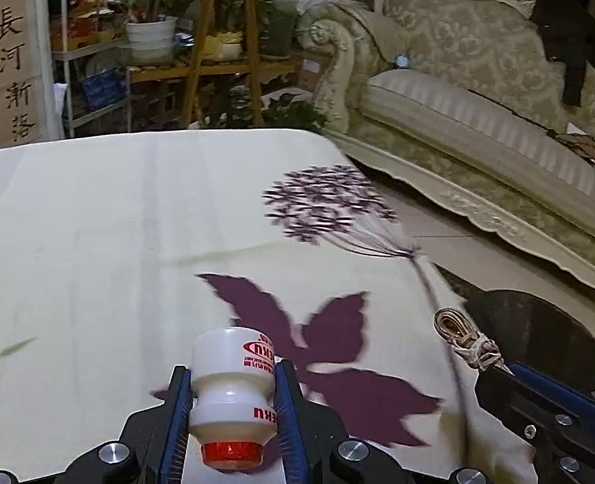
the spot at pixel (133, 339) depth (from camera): 0.180 m
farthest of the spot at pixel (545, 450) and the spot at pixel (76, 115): The spot at pixel (76, 115)
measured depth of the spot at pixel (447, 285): 0.259 m
